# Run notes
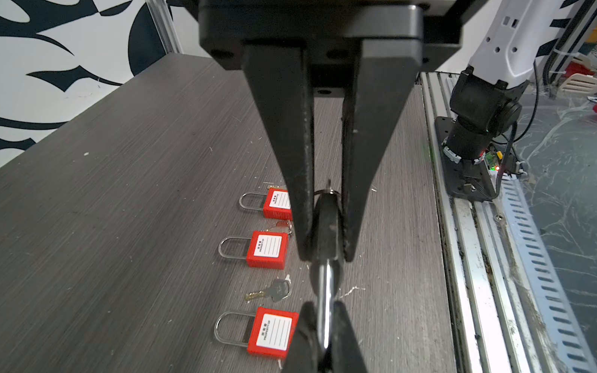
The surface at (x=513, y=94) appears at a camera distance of 31.2 centimetres.
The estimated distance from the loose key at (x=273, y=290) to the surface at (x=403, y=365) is 15.5 centimetres.
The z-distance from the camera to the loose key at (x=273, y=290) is 30.6 centimetres.
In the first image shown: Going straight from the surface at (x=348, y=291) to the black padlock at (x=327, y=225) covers 23.7 centimetres.
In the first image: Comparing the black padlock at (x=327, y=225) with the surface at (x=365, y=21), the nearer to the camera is the surface at (x=365, y=21).
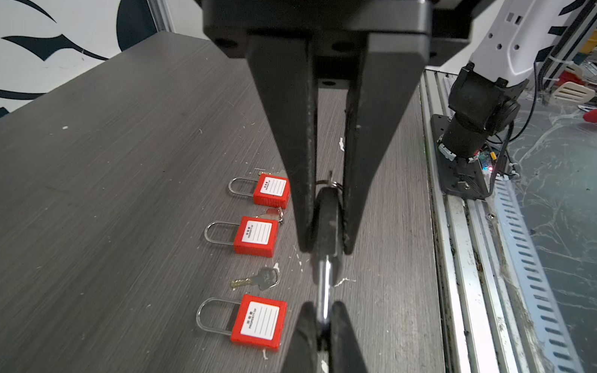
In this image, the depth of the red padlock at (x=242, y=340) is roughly 24.2 centimetres.
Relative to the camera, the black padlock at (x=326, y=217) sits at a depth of 9.6 centimetres.
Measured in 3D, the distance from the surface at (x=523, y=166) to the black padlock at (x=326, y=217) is 50.9 centimetres.
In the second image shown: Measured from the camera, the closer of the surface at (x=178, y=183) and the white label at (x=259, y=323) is the white label at (x=259, y=323).
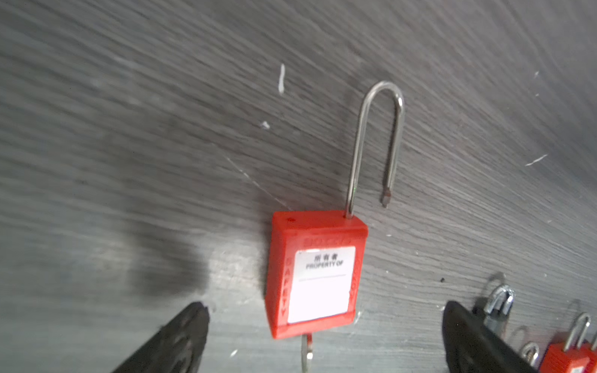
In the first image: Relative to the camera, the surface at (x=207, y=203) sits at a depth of 39.6 centimetres.
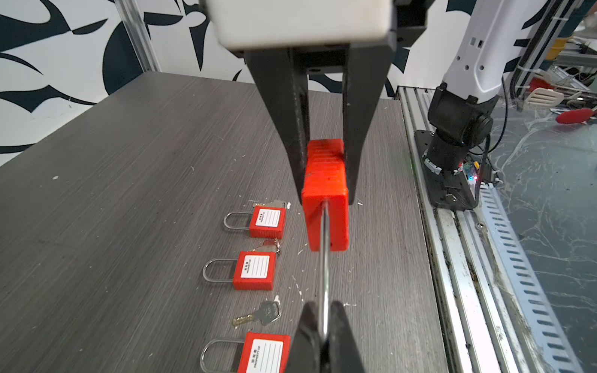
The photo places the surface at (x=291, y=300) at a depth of 30.7 centimetres.
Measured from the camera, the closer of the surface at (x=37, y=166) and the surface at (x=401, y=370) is the surface at (x=401, y=370).
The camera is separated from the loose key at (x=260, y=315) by 29.6 centimetres.
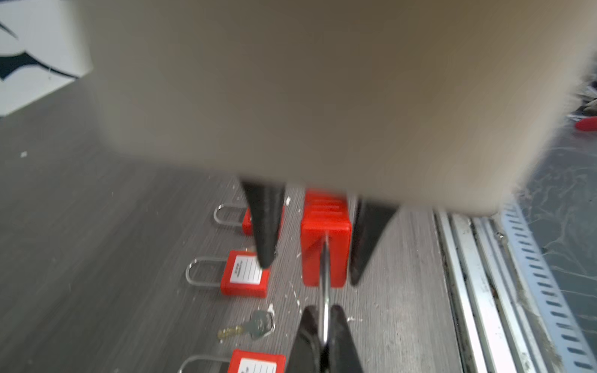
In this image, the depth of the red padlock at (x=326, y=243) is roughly 10.0 centimetres.
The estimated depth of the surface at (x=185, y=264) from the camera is 29.8 centimetres.
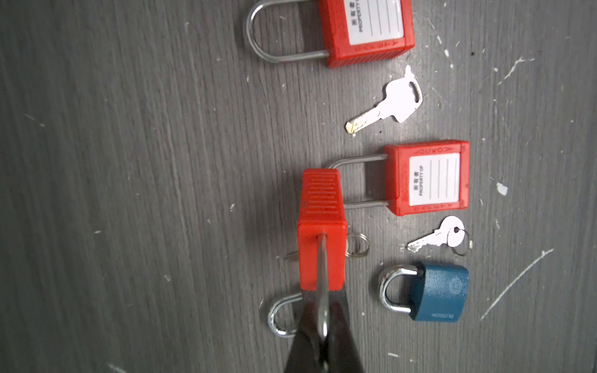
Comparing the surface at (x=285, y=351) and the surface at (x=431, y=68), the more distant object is the surface at (x=285, y=351).
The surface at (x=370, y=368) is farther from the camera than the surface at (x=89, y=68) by 5.2 centimetres.
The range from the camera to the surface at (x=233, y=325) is 16.7 centimetres.
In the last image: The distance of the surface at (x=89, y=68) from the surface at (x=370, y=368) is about 24.4 centimetres.
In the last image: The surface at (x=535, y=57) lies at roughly 15.5 centimetres from the camera.
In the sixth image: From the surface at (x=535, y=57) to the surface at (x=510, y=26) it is 2.9 centimetres.
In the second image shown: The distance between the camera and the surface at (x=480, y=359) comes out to 24.5 centimetres.
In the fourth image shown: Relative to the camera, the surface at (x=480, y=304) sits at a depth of 30.0 centimetres.
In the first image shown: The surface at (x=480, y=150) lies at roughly 38.6 centimetres from the camera.
